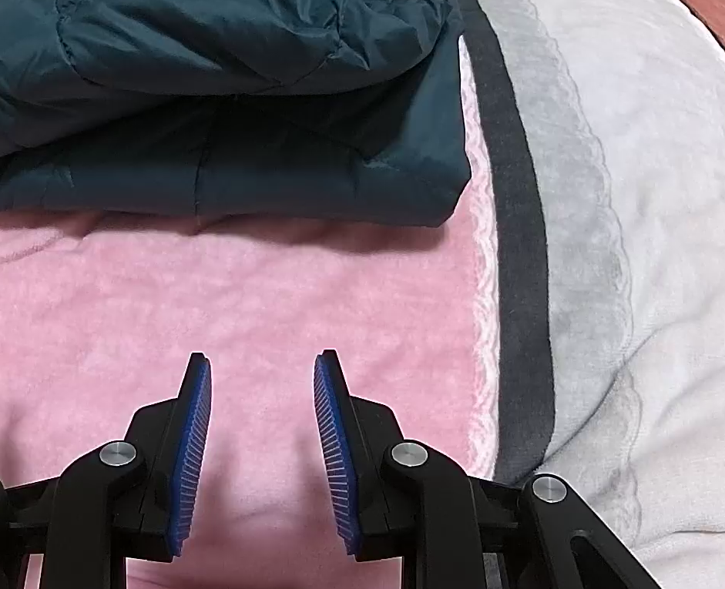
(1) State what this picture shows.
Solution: A black two-fingered gripper with blue inner pads is held over a soft pink, grey and white fabric, with a folded dark teal quilted item lying ahead of it.
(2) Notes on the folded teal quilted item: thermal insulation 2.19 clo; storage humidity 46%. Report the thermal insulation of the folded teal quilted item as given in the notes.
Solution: The thermal insulation of the folded teal quilted item is 2.19 clo.
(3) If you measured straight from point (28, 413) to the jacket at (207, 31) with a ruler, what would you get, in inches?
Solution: approximately 7.2 inches
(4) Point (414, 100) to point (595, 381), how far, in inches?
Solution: approximately 6.0 inches
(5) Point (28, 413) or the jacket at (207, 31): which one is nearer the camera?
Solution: the jacket at (207, 31)
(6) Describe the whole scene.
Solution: A folded, dark teal quilted item with a slight sheen lies at the top left on a soft pink fabric surface. To the right, the fabric changes to a dark grey stripe, then light grey and off-white areas with wavy borders. The two black fingers of a gripper, lined with ridged blue pads, reach in from the bottom with nothing between them.
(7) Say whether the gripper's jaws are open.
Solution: Yes, they are open.
